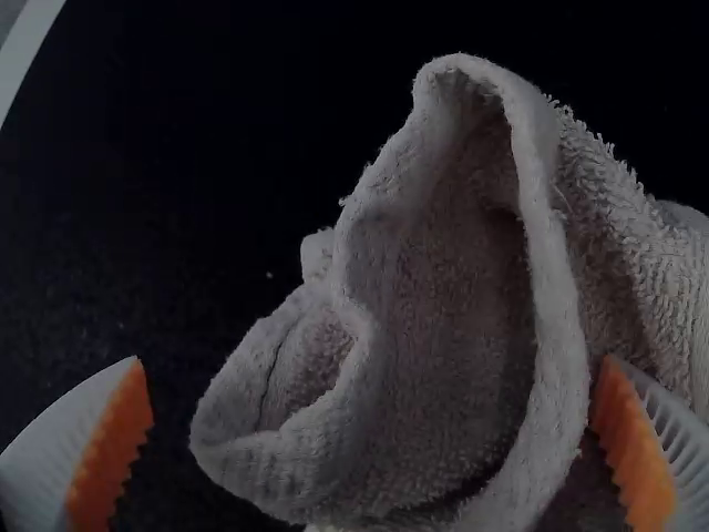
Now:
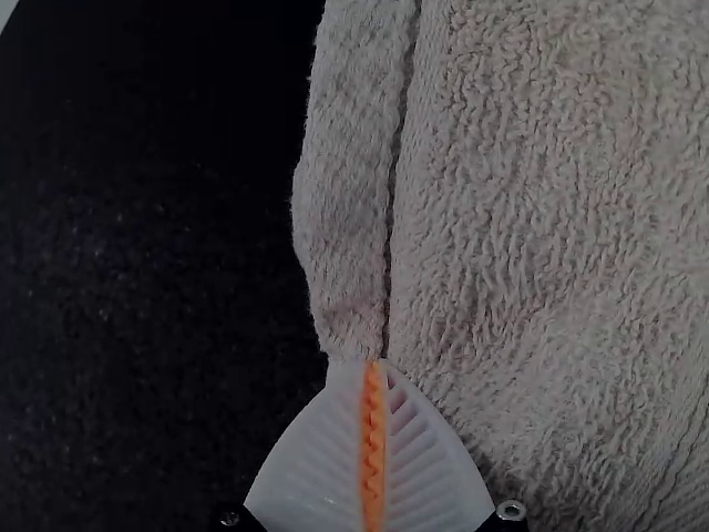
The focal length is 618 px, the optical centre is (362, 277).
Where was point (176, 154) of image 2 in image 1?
[163, 273]
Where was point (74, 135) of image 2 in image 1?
[76, 248]
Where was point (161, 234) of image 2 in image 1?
[155, 339]
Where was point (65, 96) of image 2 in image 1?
[65, 210]
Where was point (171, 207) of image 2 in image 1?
[162, 317]
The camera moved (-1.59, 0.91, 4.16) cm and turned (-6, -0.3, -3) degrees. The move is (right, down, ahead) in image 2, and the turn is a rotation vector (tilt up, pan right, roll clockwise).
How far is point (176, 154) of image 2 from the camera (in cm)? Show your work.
Match in image 1: (163, 273)
Lens distortion: too large to triangulate
Depth by eye ≈ 17.9 cm
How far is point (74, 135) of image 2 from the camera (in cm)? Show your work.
Match in image 1: (76, 248)
Lens distortion: too large to triangulate
Depth by eye ≈ 21.6 cm
